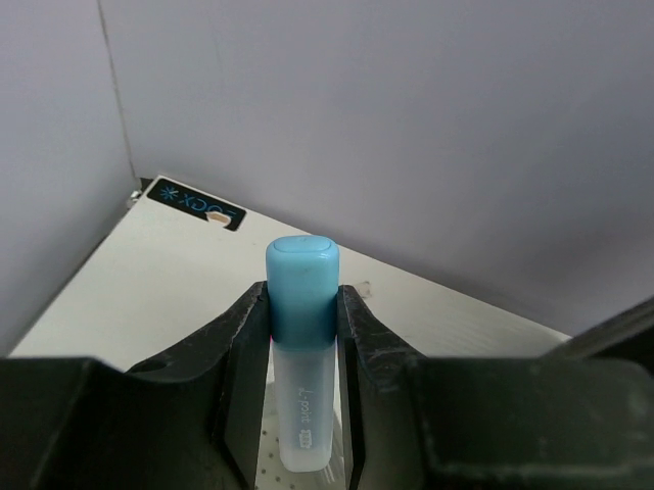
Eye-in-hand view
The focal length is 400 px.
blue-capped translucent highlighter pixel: x=302, y=336
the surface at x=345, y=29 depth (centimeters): 29.4
